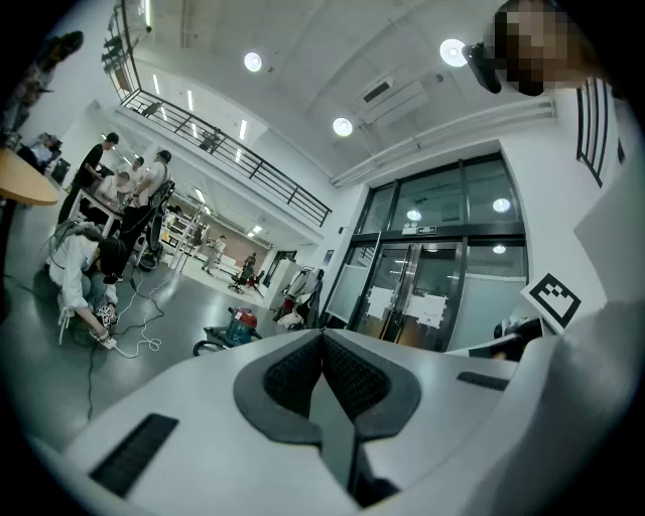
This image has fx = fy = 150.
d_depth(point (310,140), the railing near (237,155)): 0.9 m
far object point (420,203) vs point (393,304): point (420,203)
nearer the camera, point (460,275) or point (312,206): point (460,275)
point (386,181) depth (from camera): 4.1 m
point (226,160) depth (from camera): 3.5 m
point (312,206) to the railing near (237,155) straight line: 2.8 m
